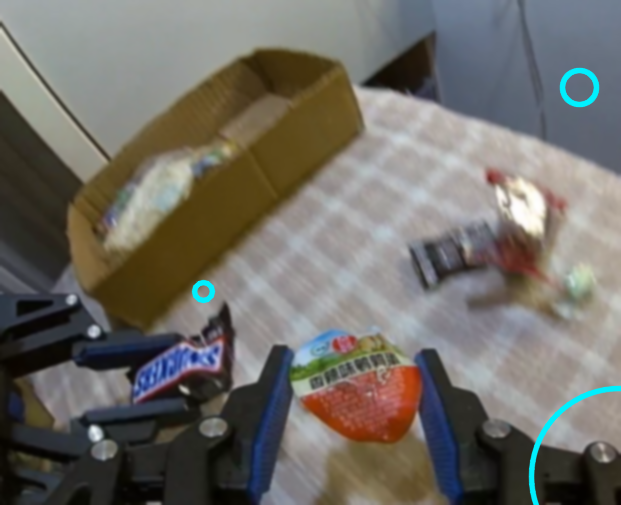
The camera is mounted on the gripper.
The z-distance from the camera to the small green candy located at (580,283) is 161 millimeters.
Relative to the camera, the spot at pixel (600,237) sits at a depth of 172 millimeters.
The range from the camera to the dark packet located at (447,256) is 200 millimeters.
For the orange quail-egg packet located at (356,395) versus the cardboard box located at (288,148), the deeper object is the cardboard box.
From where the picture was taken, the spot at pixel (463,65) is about 654 millimeters away.
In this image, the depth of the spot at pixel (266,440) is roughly 80 millimeters.
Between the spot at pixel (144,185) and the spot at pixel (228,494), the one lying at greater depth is the spot at pixel (144,185).
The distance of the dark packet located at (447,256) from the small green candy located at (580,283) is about 78 millimeters.
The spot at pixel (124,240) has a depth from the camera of 273 millimeters.
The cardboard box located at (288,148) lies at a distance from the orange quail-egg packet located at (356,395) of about 201 millimeters.
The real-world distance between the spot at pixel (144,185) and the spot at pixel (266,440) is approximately 278 millimeters.
